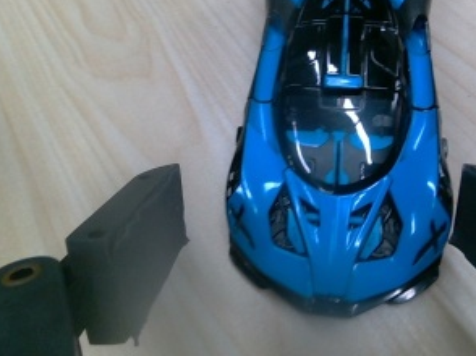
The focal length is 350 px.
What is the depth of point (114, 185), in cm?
13.8
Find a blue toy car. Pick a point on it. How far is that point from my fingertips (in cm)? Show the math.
Where the fingertips would meet: pixel (315, 181), depth: about 11.2 cm
Blue toy car: pixel (339, 191), depth: about 10.5 cm
Forward = object depth - fingertip depth = 10.5 - 11.2 = -0.7 cm
Right of the fingertips: about 0.6 cm
Down from the fingertips: about 0.3 cm
Distance = sqrt(forward^2 + right^2 + down^2) = sqrt((-0.7)^2 + 0.6^2 + 0.3^2) = 1.0 cm
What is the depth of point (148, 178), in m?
0.085
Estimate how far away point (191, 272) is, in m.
0.121
